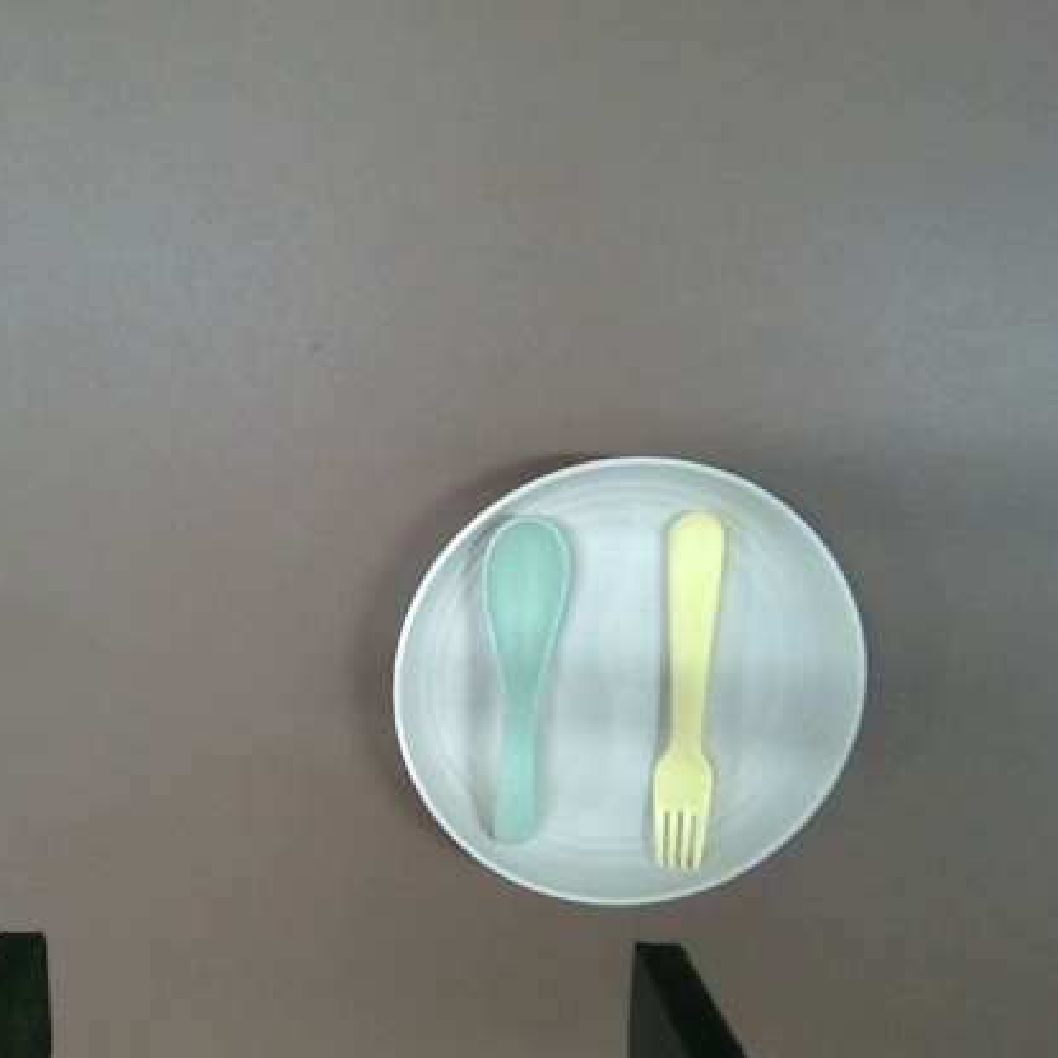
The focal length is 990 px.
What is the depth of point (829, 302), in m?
0.401
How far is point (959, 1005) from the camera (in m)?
0.478
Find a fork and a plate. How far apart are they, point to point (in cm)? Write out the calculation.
Fork: pixel (681, 789), depth ≈ 44.5 cm
Plate: pixel (789, 656), depth ≈ 43.2 cm
Offset across the image ≈ 7.4 cm
Depth offset = 44.5 - 43.2 = 1.3 cm
Straight-line distance = sqrt(offset across the image^2 + depth offset^2) = sqrt(7.4^2 + 1.3^2) = 7.5 cm
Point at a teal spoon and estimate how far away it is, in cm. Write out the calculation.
Location: (529, 559)
Edges: (527, 518), (527, 837)
Size in pixels = 837 - 518 = 319 px
Physical size ≈ 14.6 cm
Depth = focal length * physical size / size in pixels = 990 * 14.6 / 319 = 45.3 cm
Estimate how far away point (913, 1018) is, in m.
0.480
